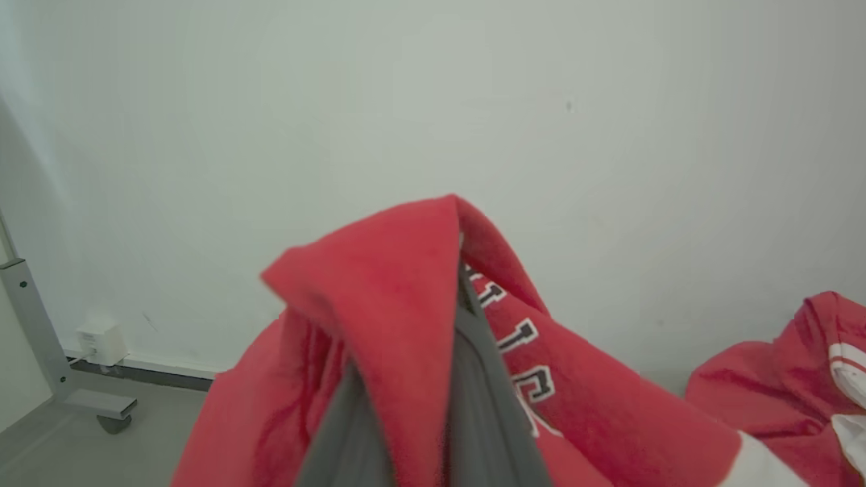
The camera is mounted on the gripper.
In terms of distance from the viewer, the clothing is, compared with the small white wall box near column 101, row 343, closer.
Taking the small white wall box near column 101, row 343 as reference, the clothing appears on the right side in the photo.
